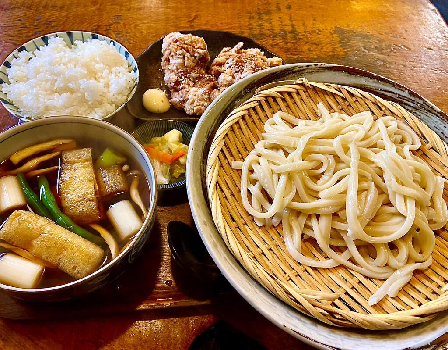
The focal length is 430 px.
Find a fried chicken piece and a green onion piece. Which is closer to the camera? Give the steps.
Fried chicken piece: pixel (187, 72), depth ≈ 54.4 cm
Green onion piece: pixel (62, 216), depth ≈ 37.0 cm
Depths: 37.0 < 54.4
Closer to the camera: green onion piece
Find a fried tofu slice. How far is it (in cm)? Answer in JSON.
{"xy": [78, 186], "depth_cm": 38.6}
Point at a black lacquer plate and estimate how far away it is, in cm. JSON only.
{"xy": [157, 73], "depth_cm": 56.2}
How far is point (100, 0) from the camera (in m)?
0.621
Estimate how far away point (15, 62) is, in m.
0.482
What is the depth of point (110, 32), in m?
0.587
